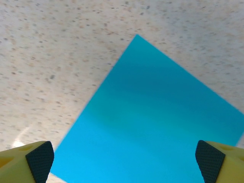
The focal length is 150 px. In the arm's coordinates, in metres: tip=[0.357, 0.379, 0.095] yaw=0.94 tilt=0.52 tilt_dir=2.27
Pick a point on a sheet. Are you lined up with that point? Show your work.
Sheet: pixel (152, 122)
Spot straight below the gripper: (114, 125)
Error right in the picture ≈ 0.046 m
Error up in the picture ≈ 0.003 m
Picture right, in the arm's axes = (cos(yaw), sin(yaw)) = (cos(0.94), sin(0.94)) = (0.590, 0.808)
Picture up, in the arm's axes = (-sin(yaw), cos(yaw)) = (-0.808, 0.590)
Move = error right × picture right + error up × picture up = 0.046 × (0.590, 0.808) + 0.003 × (-0.808, 0.590) = (0.025, 0.039) m
Target = tip + move = (0.357, 0.379) + (0.025, 0.039) = (0.382, 0.418) m
Length of the move = √(0.025² + 0.039²) = 0.046 m
Lined up (within 0.02 m)? 0.046 ≥ 0.02, so no
